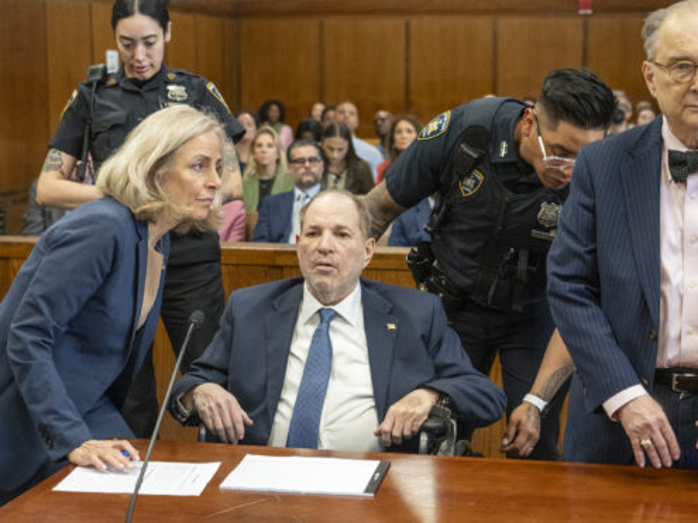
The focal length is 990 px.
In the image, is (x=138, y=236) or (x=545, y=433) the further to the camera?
(x=545, y=433)

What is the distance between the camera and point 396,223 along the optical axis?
4550mm

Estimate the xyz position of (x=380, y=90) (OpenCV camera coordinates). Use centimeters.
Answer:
(37, -204, 1191)

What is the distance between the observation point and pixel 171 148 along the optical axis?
85.1 inches

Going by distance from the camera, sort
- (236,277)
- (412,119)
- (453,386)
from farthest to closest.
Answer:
(412,119), (236,277), (453,386)

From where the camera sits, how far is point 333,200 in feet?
8.29

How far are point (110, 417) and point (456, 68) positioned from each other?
996 cm

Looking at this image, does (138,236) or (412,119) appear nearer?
(138,236)

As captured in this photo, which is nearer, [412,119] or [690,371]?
[690,371]

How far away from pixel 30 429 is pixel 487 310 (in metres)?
1.24

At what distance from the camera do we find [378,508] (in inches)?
66.4

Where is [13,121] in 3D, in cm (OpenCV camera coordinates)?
(-271, -113, 815)

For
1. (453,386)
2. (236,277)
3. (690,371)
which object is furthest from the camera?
(236,277)

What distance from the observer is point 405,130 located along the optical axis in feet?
21.0

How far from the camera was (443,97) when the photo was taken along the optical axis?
38.4 feet

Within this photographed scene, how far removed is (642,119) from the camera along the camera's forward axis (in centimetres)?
828

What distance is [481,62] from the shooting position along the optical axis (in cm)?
1158

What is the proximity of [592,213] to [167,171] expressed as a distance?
2.99 feet

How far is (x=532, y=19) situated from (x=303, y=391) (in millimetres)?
9786

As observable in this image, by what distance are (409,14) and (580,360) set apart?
1025 cm

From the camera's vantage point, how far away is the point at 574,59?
11.4 metres

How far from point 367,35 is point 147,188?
33.0 feet

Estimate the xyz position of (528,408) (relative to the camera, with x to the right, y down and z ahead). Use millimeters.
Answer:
(428, 351, 2366)
